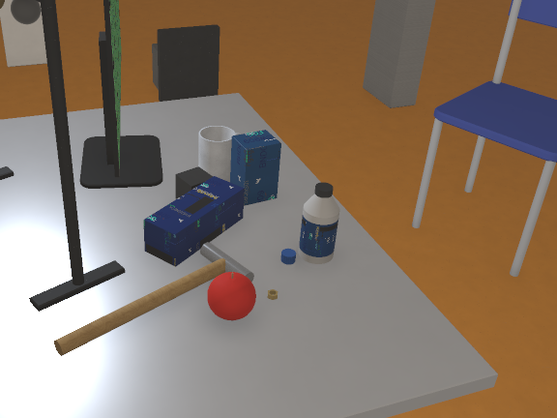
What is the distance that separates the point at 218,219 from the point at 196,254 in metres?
0.078

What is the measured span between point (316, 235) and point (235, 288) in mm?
209

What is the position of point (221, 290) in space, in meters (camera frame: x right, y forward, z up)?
(-0.085, 1.019, -0.123)

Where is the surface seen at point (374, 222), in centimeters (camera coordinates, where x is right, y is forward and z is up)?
(35.3, 253.4, -4.8)

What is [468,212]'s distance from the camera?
2640 mm

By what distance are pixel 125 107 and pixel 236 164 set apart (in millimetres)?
501

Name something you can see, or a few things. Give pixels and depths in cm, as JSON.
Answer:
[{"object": "mug", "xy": [216, 152], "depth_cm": 135.6}, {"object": "bottle", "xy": [319, 225], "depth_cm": 115.5}, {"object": "hammer", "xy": [153, 299], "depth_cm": 104.8}]

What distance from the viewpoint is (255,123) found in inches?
65.48

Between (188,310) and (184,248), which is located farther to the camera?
(184,248)

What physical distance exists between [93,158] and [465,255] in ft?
4.720

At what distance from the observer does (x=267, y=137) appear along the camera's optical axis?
4.333ft

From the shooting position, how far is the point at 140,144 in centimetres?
150.7

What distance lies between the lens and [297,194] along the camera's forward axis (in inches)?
54.90

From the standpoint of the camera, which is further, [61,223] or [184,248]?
[61,223]

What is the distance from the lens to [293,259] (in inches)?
46.82

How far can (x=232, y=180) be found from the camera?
4.465 ft

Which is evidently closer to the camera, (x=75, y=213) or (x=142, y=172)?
(x=75, y=213)

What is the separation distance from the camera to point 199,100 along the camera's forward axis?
1.759 metres
